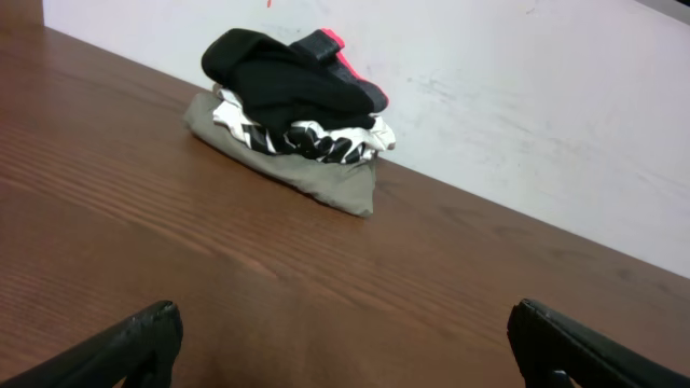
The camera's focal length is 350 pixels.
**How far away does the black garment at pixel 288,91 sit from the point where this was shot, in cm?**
Approx. 41.3 cm

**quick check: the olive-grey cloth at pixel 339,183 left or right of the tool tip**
Left

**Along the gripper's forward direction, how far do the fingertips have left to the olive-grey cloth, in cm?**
Approx. 32.6 cm

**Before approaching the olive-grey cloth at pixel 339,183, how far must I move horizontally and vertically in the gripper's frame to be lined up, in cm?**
Left: 1.0 cm, down: 10.7 cm

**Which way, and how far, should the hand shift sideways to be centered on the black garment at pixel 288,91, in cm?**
Left: 7.0 cm

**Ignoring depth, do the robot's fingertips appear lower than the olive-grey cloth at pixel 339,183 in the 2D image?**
Yes

